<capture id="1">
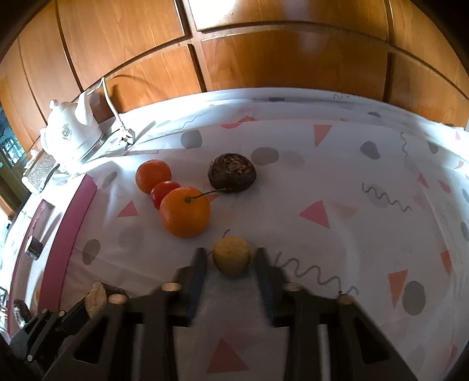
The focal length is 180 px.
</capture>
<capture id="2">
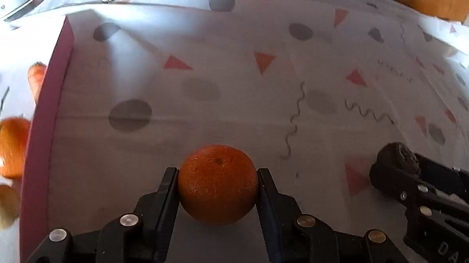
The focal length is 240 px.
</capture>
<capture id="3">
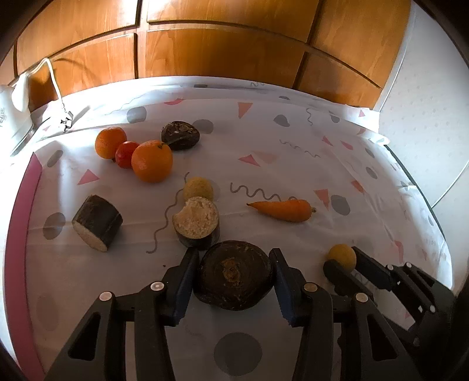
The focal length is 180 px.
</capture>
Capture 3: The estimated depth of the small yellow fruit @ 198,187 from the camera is 14.1 cm.
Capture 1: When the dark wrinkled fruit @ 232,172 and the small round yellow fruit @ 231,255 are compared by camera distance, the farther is the dark wrinkled fruit.
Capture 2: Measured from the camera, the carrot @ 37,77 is 15.1 cm away.
